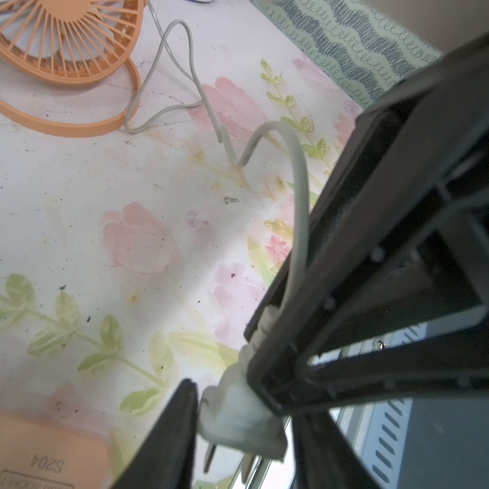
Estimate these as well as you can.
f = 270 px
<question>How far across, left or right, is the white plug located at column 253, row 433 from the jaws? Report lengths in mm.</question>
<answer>3 right</answer>
